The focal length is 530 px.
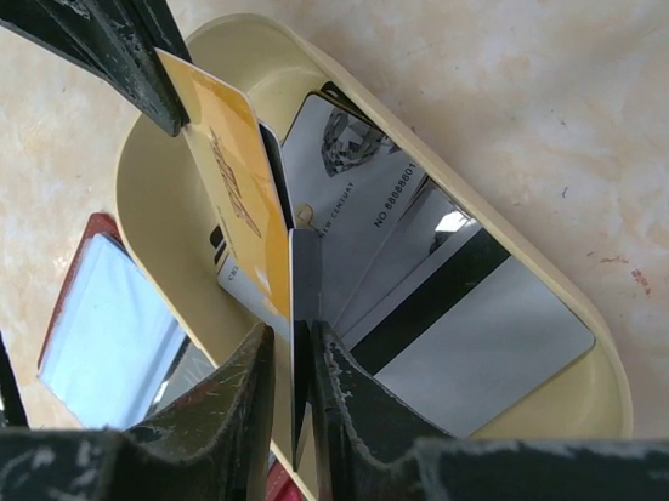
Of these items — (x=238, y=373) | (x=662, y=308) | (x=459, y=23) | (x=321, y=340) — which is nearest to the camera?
(x=238, y=373)

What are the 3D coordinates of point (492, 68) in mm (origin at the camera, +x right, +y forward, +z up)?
(53, 180, 61)

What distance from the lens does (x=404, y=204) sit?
0.595 feet

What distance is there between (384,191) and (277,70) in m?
0.06

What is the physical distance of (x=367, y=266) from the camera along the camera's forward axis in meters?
0.19

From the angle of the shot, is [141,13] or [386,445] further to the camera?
[141,13]

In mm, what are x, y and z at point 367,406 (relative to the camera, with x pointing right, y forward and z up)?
(5, 87, -26)

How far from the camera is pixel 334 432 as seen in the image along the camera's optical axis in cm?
7.6

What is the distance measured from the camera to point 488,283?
0.572 ft

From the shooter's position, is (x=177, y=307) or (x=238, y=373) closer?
(x=238, y=373)

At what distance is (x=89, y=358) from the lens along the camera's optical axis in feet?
0.85

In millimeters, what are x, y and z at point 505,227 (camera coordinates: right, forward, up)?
(49, 154, 7)

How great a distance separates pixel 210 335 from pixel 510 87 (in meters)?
0.13

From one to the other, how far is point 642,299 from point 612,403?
0.121ft

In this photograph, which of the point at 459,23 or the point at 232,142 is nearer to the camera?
the point at 232,142

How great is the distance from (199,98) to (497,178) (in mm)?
103

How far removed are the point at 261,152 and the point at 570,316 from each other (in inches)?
4.28

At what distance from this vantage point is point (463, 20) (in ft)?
0.60

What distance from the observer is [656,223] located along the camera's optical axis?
161 millimetres

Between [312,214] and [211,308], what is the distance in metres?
0.05

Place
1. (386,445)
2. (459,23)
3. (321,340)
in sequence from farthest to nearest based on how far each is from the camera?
(459,23) → (321,340) → (386,445)

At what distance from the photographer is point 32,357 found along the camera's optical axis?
0.972ft

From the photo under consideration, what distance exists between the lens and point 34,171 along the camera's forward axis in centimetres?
28.9
